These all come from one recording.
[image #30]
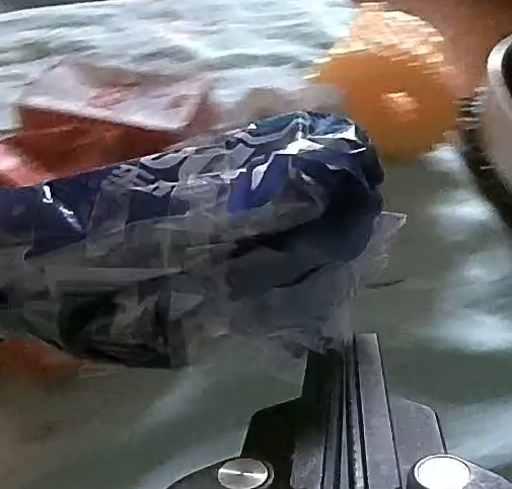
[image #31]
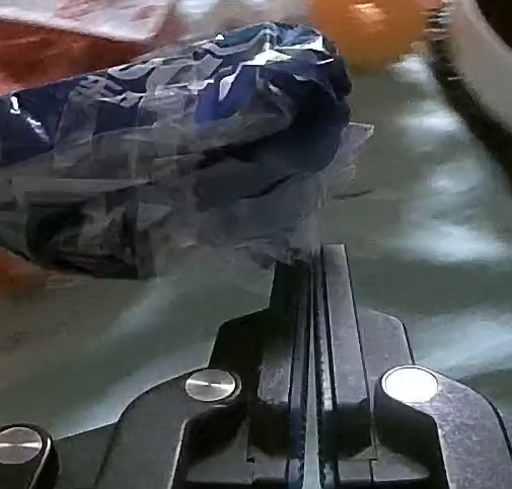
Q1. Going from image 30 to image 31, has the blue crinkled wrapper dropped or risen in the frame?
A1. Risen

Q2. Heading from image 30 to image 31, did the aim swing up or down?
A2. Down

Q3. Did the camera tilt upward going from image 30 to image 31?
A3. No

